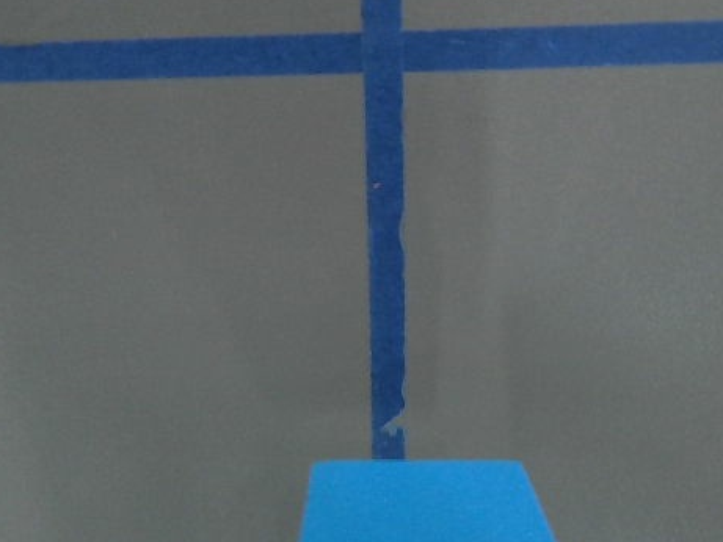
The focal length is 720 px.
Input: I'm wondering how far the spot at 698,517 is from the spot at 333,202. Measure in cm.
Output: ~14.2 cm.
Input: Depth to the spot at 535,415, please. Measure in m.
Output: ~0.209 m.
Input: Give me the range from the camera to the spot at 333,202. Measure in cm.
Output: ~19.4 cm.
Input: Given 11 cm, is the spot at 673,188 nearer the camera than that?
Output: Nope.
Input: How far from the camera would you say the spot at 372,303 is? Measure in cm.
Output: ~20.2 cm.
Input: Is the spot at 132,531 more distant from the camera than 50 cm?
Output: Nope.
